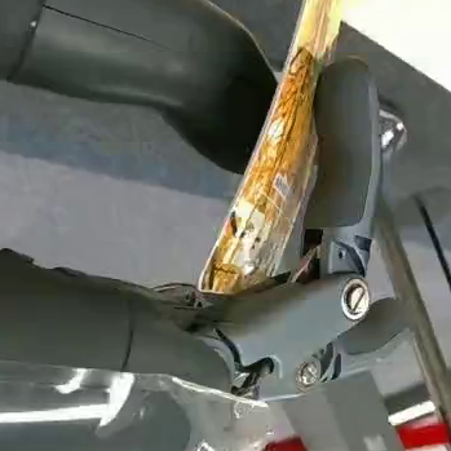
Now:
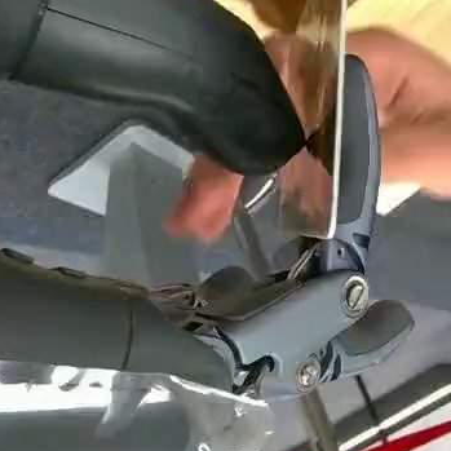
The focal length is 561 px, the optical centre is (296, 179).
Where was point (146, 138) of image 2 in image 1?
hidden
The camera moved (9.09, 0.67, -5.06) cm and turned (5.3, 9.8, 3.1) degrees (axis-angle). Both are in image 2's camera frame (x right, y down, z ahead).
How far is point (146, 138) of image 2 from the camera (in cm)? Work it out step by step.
Same point in image 1: hidden, so can't triangulate
Depth by eye ≈ 149.3 cm
